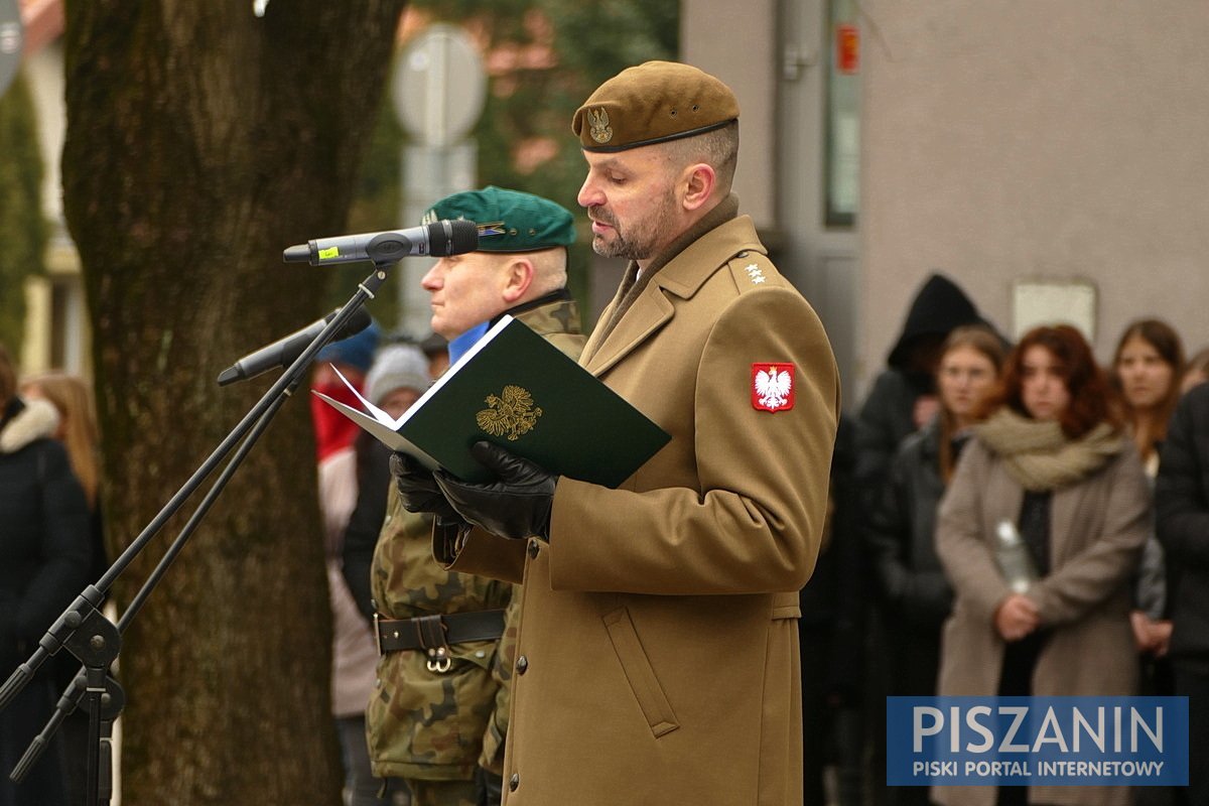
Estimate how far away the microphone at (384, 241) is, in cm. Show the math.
Edges: (283, 259), (485, 231)
Real size across the line of sight ≈ 39.7 cm
Apparent size = √((485 - 283)² + (259 - 231)²) = 204 px
Focal length ≈ 3760 px
Distance = focal length · real size / apparent size = 3760 · 39.7 / 204 = 731.7 cm
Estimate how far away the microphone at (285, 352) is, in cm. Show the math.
Edges: (218, 384), (367, 312)
Real size across the line of sight ≈ 33.8 cm
Apparent size = √((367 - 218)² + (384 - 312)²) = 165 px
Distance = focal length · real size / apparent size = 3760 · 33.8 / 165 = 770.2 cm
